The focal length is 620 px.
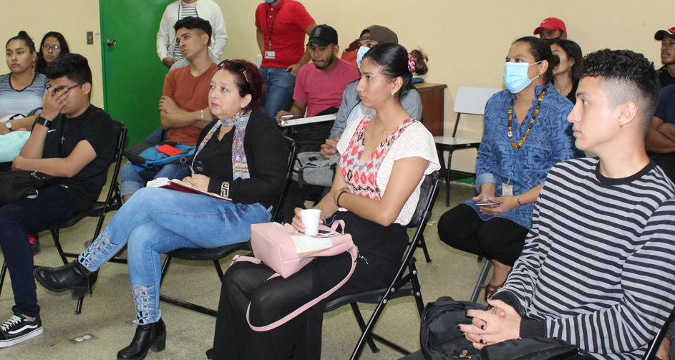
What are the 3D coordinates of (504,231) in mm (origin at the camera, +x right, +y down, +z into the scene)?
(724, 223, 2679)

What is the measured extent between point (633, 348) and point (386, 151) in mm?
1138

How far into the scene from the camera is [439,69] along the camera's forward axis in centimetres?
605

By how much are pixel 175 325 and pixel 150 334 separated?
0.36 meters

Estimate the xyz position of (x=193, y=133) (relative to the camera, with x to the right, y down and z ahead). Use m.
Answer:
(-0.96, -0.31, 4.10)

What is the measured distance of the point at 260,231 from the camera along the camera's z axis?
2.23m

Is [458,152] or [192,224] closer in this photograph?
[192,224]

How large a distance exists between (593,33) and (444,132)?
167cm

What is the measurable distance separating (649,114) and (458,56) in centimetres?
438

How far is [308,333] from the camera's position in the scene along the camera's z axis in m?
2.16

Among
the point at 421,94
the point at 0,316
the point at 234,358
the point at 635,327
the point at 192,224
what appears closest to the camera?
the point at 635,327

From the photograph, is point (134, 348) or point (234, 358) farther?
point (134, 348)

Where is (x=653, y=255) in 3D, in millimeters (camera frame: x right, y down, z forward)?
(762, 183, 1489)

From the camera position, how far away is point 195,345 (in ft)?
9.42

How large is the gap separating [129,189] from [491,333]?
2775 millimetres

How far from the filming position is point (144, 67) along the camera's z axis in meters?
7.47

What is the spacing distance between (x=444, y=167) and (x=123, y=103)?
393 centimetres

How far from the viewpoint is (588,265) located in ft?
5.38

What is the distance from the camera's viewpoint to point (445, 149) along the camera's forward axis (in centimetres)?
527

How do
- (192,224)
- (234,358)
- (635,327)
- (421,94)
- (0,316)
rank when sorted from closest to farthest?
1. (635,327)
2. (234,358)
3. (192,224)
4. (0,316)
5. (421,94)

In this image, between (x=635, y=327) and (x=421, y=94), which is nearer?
(x=635, y=327)

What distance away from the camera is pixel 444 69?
6.01m

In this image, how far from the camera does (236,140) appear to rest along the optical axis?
113 inches
